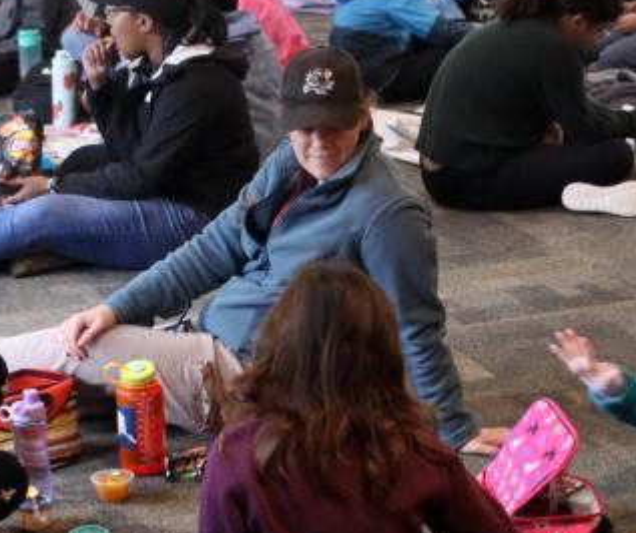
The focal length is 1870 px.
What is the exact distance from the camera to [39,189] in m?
5.69

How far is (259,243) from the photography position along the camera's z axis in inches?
163

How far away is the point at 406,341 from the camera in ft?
12.5

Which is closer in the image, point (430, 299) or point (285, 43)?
point (430, 299)

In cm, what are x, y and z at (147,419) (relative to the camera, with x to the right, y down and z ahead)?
(-37, 33, 405)

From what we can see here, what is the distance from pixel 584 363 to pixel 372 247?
52 centimetres

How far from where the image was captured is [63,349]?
13.9 feet

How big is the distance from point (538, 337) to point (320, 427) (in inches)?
91.6

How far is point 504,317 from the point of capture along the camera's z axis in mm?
5107

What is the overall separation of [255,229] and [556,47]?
196cm

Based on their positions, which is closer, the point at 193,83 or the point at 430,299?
the point at 430,299

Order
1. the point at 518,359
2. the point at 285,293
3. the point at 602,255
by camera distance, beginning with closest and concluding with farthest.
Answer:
the point at 285,293
the point at 518,359
the point at 602,255

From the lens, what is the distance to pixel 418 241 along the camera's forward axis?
3.82 metres

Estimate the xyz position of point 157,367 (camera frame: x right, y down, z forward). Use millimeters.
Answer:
(-361, 228, 4193)

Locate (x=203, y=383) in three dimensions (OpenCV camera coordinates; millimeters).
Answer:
(-258, 265, 4206)

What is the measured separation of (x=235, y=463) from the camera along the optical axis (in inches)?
107

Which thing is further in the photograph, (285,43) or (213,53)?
(285,43)

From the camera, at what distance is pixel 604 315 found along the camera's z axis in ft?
16.8

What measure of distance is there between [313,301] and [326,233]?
123 cm

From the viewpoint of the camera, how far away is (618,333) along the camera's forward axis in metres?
4.97

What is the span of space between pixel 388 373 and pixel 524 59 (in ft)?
10.6

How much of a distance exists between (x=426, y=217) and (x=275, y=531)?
1289 millimetres

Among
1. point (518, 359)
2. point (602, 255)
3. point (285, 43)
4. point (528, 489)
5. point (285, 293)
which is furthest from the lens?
point (285, 43)
